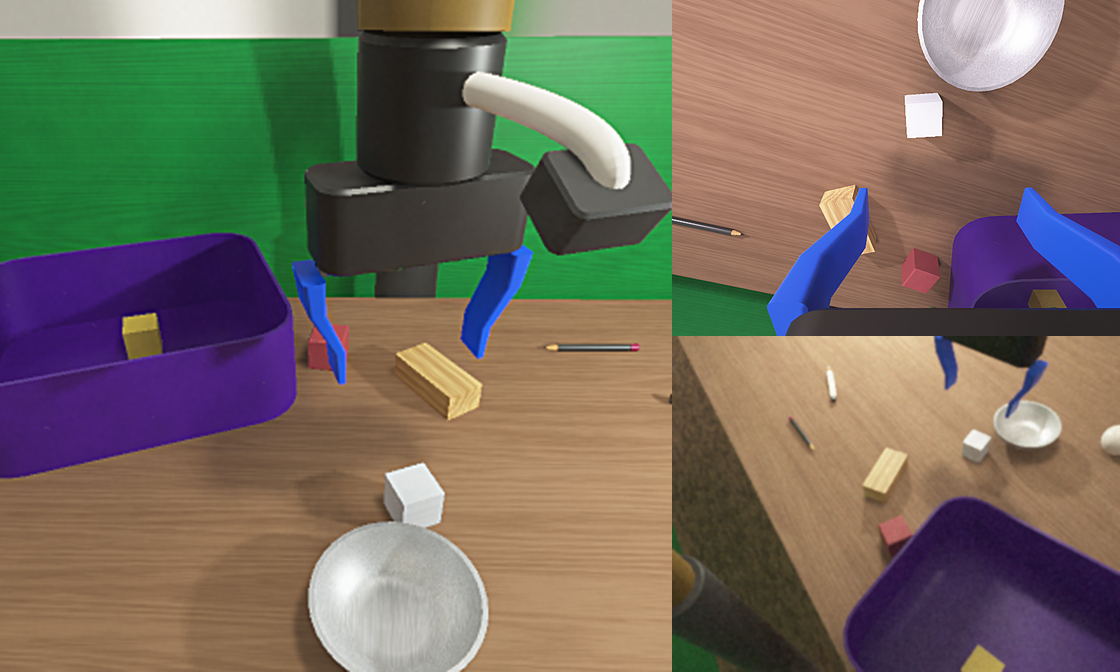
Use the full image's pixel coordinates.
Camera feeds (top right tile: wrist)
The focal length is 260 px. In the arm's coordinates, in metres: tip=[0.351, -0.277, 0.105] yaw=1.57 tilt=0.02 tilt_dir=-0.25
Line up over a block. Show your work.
Block: at (923, 115)
Going straight down, the gripper lands at: (925, 129)
Gap right in the picture ≈ -0.005 m
Gap up in the picture ≈ 0.024 m
Picture right, in the arm's axes = (cos(yaw), sin(yaw)) = (cos(1.57), sin(1.57)) = (0.001, 1.000)
Picture up, in the arm's axes = (-sin(yaw), cos(yaw)) = (-1.000, 0.001)
Move = gap right · picture right + gap up · picture up = -0.005 · (0.001, 1.000) + 0.024 · (-1.000, 0.001) = (-0.024, -0.005) m
Target = tip + move = (0.351, -0.277) + (-0.024, -0.005) = (0.327, -0.282) m
Length of the move = √((-0.024)² + (-0.005)²) = 0.025 m
Lined up before the move (within 0.02 m)? 0.025 ≥ 0.02, so no
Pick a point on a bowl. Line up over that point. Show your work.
Bowl: at (986, 39)
Going straight down, the gripper lands at: (925, 129)
Gap right in the picture ≈ 0.046 m
Gap up in the picture ≈ 0.080 m
Picture right, in the arm's axes = (cos(yaw), sin(yaw)) = (cos(1.57), sin(1.57)) = (0.001, 1.000)
Picture up, in the arm's axes = (-sin(yaw), cos(yaw)) = (-1.000, 0.001)
Move = gap right · picture right + gap up · picture up = 0.046 · (0.001, 1.000) + 0.080 · (-1.000, 0.001) = (-0.080, 0.046) m
Target = tip + move = (0.351, -0.277) + (-0.080, 0.046) = (0.271, -0.231) m
Length of the move = √((-0.080)² + 0.046²) = 0.092 m
Lined up before the move (within 0.02 m)? 0.092 ≥ 0.02, so no
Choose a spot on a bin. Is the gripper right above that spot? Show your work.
Bin: at (1012, 260)
Going straight down, the gripper lands at: (925, 129)
Gap right in the picture ≈ 0.082 m
Gap up in the picture ≈ -0.107 m
Picture right, in the arm's axes = (cos(yaw), sin(yaw)) = (cos(1.57), sin(1.57)) = (0.001, 1.000)
Picture up, in the arm's axes = (-sin(yaw), cos(yaw)) = (-1.000, 0.001)
Move = gap right · picture right + gap up · picture up = 0.082 · (0.001, 1.000) + (-0.107) · (-1.000, 0.001) = (0.107, 0.082) m
Target = tip + move = (0.351, -0.277) + (0.107, 0.082) = (0.458, -0.195) m
Length of the move = √(0.107² + 0.082²) = 0.135 m
Lined up (within 0.02 m)? 0.135 ≥ 0.02, so no
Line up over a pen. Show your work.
Pen: at (704, 226)
Going straight down, the gripper lands at: (925, 129)
Gap right in the picture ≈ -0.255 m
Gap up in the picture ≈ -0.118 m
Picture right, in the arm's axes = (cos(yaw), sin(yaw)) = (cos(1.57), sin(1.57)) = (0.001, 1.000)
Picture up, in the arm's axes = (-sin(yaw), cos(yaw)) = (-1.000, 0.001)
Move = gap right · picture right + gap up · picture up = -0.255 · (0.001, 1.000) + (-0.118) · (-1.000, 0.001) = (0.118, -0.255) m
Target = tip + move = (0.351, -0.277) + (0.118, -0.255) = (0.469, -0.532) m
Length of the move = √(0.118² + (-0.255)²) = 0.281 m
Lined up before the move (within 0.02 m)? 0.281 ≥ 0.02, so no
